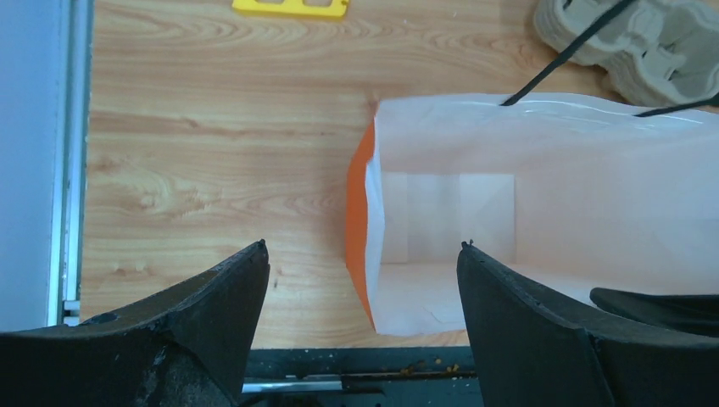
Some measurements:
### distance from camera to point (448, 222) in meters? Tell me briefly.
0.444 m.

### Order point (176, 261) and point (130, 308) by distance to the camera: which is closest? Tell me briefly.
Looks like point (130, 308).

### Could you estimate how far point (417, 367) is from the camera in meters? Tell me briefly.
Looks like 0.450 m.

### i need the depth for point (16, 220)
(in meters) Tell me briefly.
Depth: 0.398 m.

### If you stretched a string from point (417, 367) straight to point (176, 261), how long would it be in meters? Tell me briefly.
My estimate is 0.311 m.

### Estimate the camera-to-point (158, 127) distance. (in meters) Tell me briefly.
Point (158, 127) sits about 0.416 m away.

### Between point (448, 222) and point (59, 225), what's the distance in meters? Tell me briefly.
0.470 m

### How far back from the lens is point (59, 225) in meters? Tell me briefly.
It's about 0.438 m away.

